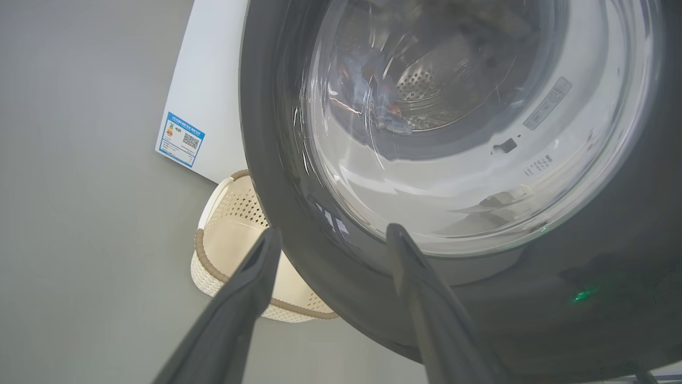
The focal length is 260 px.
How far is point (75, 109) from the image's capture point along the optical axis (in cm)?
48.6

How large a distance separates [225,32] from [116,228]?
36.3 centimetres

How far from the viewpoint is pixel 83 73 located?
1.748ft

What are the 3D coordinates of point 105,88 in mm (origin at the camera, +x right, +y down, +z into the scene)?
(-505, -221, 545)

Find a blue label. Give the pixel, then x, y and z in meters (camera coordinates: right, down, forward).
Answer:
(180, 139), at (-0.304, -0.100, 0.499)

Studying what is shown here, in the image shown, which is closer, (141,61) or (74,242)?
(74,242)

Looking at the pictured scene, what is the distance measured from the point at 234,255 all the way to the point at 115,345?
0.23 metres

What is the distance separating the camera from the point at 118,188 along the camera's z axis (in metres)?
0.47

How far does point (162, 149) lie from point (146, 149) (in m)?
0.04

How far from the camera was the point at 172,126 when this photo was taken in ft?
1.57

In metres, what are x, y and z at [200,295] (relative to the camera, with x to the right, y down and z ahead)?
(-0.240, 0.179, 0.457)

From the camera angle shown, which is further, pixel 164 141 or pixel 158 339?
pixel 164 141

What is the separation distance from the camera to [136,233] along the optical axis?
448 mm

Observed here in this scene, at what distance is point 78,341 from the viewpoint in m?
0.34

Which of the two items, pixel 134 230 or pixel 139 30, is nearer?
pixel 134 230

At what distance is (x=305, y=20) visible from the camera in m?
0.30

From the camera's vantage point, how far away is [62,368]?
313 mm

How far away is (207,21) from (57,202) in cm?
36.8
